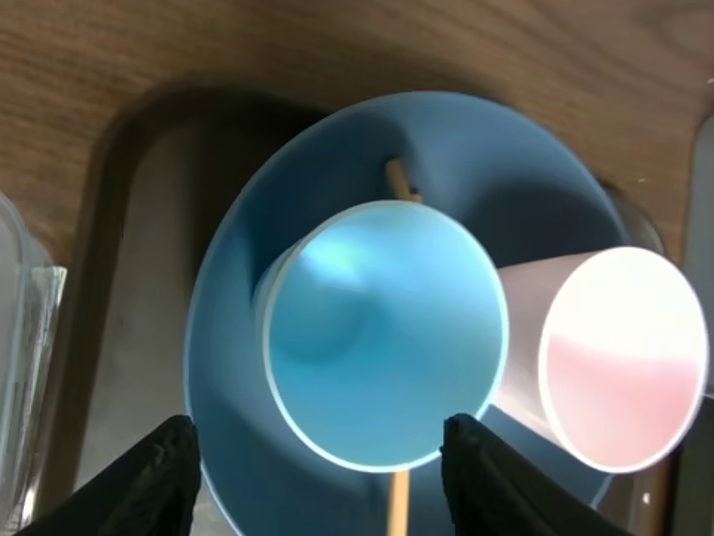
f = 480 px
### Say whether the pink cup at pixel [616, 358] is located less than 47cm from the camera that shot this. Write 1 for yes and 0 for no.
1

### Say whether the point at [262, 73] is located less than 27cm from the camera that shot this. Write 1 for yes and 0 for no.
1

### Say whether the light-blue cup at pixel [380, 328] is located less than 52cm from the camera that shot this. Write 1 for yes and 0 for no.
1

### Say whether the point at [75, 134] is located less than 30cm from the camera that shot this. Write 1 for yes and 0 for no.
1

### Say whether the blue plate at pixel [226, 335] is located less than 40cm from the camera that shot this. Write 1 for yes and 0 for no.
1

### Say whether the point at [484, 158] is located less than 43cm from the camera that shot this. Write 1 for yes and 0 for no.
1

